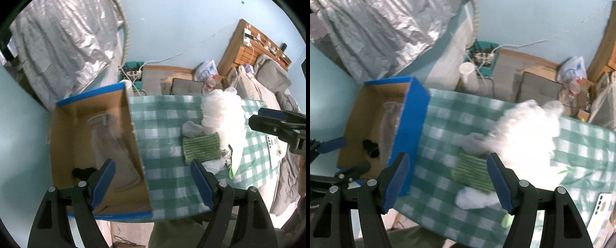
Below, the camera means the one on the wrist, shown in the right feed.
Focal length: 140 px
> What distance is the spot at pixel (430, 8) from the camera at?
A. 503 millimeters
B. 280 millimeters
A. 503 millimeters
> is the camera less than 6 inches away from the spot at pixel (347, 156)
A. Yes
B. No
B. No
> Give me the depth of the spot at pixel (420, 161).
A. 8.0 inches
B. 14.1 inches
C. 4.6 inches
B. 14.1 inches
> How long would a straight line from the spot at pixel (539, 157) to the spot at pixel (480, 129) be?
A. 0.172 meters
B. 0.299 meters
A. 0.172 meters
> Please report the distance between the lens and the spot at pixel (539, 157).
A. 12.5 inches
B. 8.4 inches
B. 8.4 inches
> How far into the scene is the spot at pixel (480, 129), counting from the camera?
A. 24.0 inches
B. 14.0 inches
B. 14.0 inches
